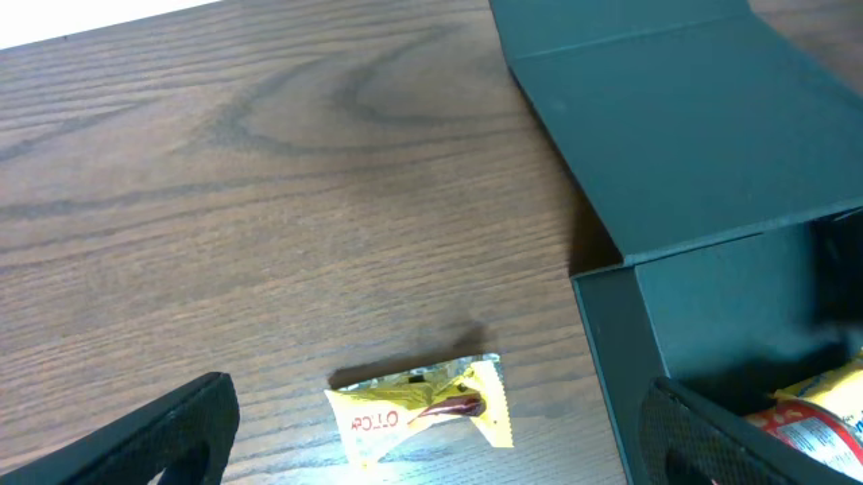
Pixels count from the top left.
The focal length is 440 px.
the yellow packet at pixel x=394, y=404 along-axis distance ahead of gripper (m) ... 0.11
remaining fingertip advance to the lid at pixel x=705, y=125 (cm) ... 21
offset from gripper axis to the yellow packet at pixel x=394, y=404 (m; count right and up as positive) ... -0.02, -0.12
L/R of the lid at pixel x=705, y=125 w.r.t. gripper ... right
